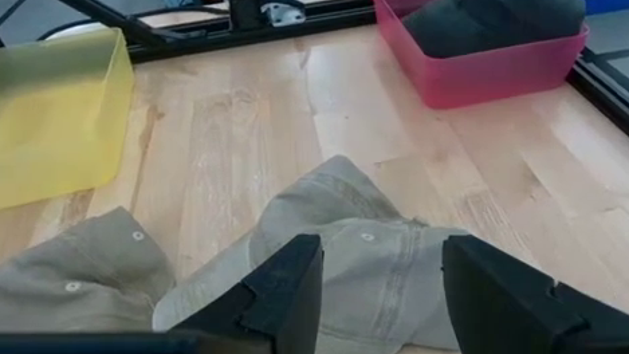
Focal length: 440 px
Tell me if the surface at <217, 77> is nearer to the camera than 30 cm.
nope

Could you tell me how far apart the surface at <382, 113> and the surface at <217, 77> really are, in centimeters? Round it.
It's about 24 cm.

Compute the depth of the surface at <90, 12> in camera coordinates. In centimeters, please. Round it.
It's 61 cm away.

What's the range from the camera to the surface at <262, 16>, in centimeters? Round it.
The surface at <262, 16> sits about 65 cm away.

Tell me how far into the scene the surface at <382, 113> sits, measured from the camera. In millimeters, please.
Estimated at 491 mm.

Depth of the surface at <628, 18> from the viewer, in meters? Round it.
The depth is 2.24 m.

